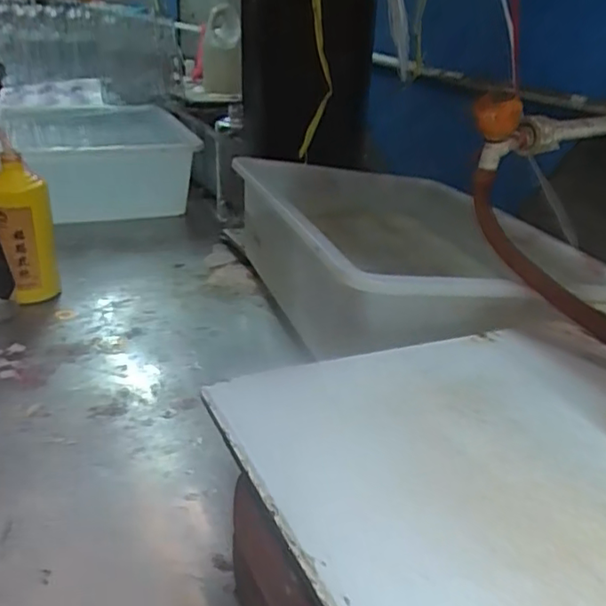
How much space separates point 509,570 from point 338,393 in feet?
0.67

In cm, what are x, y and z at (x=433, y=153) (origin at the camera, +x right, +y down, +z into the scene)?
(28.1, -32.3, 130.7)

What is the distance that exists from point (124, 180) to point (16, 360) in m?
0.44

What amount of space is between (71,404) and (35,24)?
2.379ft

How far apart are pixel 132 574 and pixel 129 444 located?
0.15 metres

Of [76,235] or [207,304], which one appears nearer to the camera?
[207,304]

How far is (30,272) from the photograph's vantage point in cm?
79.7

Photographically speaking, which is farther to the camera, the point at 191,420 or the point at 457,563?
the point at 191,420

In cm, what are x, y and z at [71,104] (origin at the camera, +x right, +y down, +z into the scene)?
(-45.3, -38.9, 118.7)

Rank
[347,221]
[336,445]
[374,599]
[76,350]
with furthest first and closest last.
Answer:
[347,221], [76,350], [336,445], [374,599]

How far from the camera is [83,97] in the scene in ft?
4.08

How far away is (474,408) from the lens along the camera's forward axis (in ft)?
1.60

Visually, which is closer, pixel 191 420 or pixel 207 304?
pixel 191 420

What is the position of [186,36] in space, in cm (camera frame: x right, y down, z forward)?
(-22.8, -52.0, 118.5)

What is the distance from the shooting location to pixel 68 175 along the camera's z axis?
1014 millimetres

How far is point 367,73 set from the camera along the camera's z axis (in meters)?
1.06

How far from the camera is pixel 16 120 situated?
1.22 metres

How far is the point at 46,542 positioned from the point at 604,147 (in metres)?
0.80

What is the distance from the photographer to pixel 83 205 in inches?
43.46

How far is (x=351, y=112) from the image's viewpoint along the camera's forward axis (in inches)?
43.93

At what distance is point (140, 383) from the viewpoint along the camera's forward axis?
2.251 feet

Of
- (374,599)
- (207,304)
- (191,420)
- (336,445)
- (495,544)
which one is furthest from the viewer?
(207,304)

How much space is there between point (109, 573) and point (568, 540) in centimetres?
32.8
